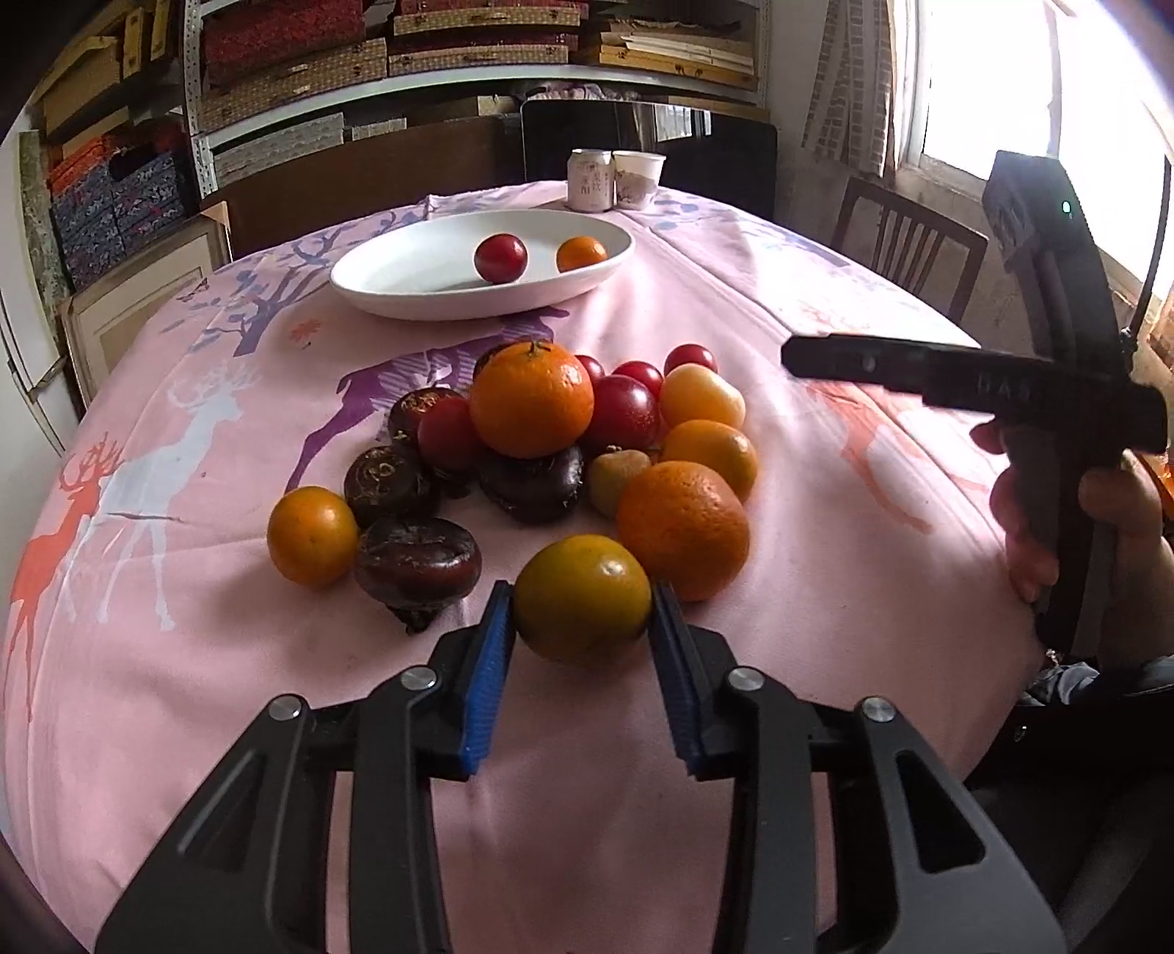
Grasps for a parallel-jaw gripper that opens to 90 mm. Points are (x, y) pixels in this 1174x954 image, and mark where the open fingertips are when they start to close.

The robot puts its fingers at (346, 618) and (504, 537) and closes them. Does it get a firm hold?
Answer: Yes

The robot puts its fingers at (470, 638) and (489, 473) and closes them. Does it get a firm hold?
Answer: No

